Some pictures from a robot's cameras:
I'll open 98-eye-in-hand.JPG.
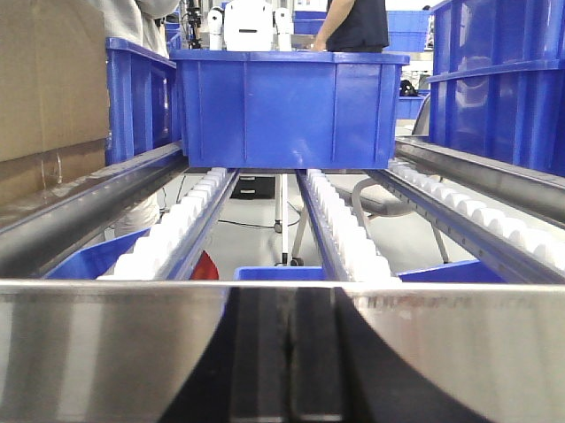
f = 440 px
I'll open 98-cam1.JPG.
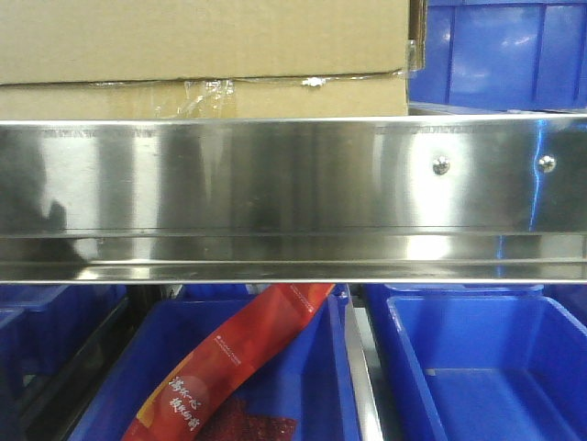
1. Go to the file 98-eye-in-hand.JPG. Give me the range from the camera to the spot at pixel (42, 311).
0.18 meters
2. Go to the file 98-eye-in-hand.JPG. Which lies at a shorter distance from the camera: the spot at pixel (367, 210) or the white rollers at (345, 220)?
the white rollers at (345, 220)
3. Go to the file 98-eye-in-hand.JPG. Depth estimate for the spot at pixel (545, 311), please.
0.18 meters
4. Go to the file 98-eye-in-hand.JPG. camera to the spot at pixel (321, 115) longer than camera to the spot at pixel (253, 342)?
yep
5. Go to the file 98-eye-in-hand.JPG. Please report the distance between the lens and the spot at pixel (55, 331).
0.17 meters
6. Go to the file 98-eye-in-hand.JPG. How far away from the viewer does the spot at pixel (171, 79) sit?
0.88 meters
